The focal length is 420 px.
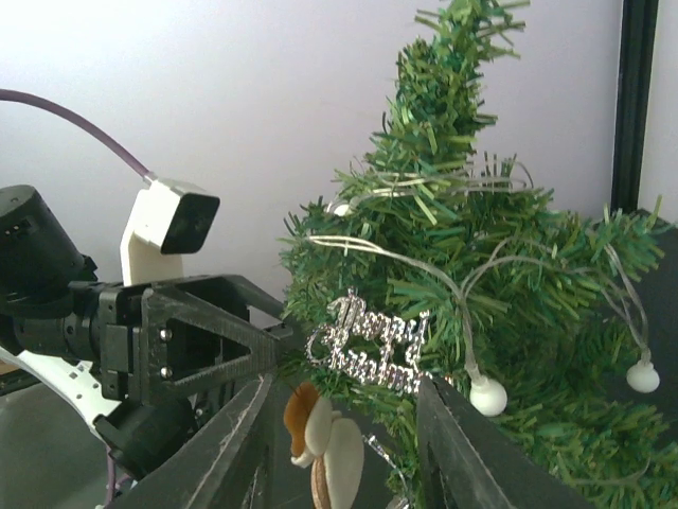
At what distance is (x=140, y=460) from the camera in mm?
423

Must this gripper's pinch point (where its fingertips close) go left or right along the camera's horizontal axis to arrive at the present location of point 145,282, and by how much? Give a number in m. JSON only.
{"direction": "left", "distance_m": 0.122}

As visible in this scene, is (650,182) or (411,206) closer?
(411,206)

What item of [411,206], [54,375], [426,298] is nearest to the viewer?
[426,298]

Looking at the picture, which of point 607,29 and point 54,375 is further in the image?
point 607,29

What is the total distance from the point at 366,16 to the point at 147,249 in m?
0.454

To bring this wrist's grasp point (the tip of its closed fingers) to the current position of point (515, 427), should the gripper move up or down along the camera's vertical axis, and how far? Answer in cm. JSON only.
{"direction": "down", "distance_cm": 6.0}

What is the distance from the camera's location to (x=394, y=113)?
201mm

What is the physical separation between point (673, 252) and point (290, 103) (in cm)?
60.2

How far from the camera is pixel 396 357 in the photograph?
212 mm

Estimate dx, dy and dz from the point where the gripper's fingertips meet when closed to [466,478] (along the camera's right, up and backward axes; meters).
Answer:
(0.017, 0.000, 0.033)

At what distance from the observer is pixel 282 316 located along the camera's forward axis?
10.62 inches

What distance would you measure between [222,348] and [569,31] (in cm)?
63.4

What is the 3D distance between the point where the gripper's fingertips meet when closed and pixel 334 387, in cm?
13.5

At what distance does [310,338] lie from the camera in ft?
0.789

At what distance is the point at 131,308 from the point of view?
0.785ft

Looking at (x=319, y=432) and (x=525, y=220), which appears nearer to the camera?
(x=525, y=220)

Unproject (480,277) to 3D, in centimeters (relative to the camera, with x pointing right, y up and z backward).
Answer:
(6.7, -1.0, -18.9)

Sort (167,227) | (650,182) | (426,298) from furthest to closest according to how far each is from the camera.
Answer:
(650,182)
(167,227)
(426,298)

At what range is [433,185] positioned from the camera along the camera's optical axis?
0.608 ft

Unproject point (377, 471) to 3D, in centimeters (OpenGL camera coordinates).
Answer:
(4.8, -24.1, -46.1)

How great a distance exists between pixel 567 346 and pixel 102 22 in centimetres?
62.5

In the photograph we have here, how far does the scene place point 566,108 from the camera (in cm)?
63.9

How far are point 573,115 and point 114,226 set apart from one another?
2.480 ft

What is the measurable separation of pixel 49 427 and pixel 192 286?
0.617 m

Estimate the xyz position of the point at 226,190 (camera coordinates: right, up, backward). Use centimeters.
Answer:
(-17.1, 10.3, -65.5)

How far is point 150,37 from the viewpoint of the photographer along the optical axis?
53.5 centimetres
